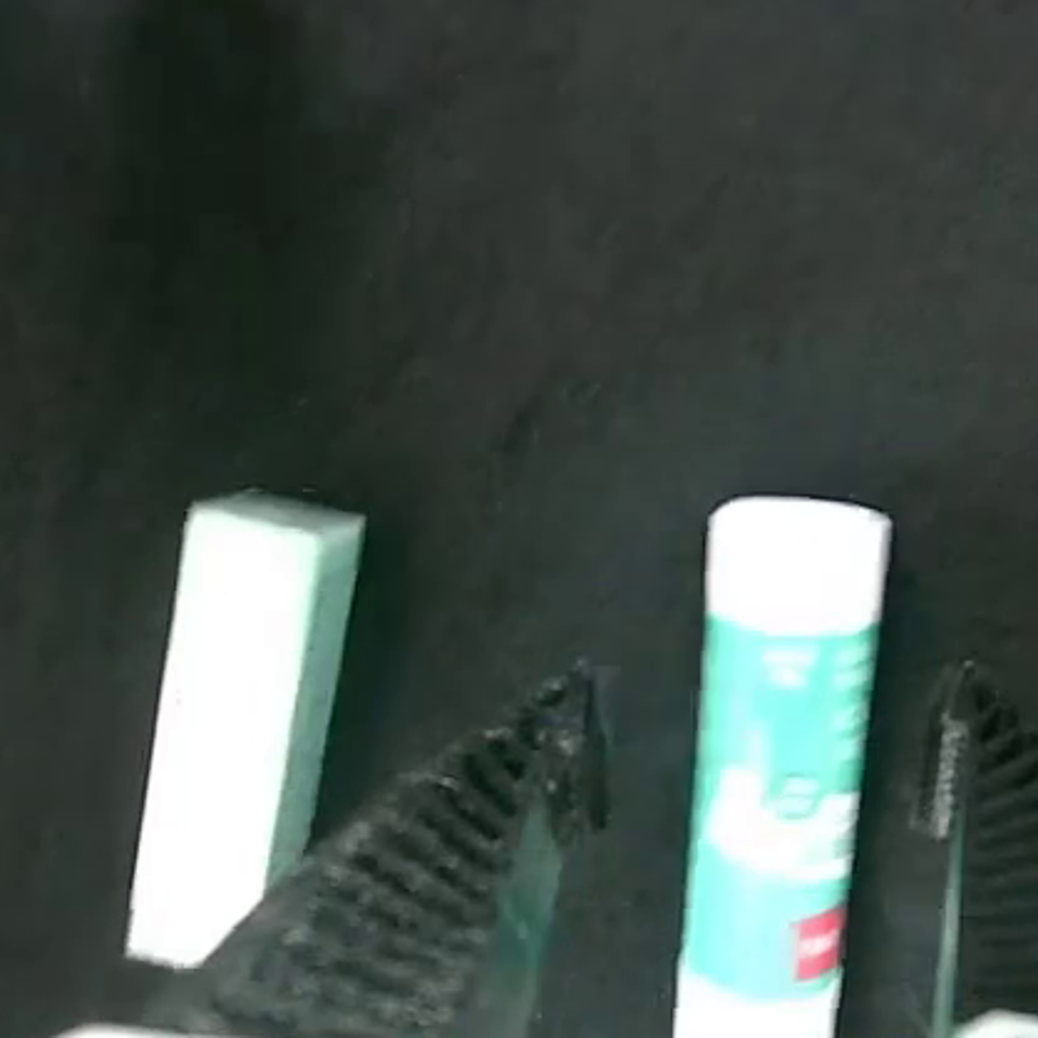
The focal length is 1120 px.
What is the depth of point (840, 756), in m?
0.133
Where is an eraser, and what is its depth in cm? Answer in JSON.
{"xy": [249, 721], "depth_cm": 14.1}
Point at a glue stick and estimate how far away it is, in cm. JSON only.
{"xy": [778, 818], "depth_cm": 13.2}
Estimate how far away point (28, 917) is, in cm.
16.2
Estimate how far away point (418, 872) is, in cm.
10.2
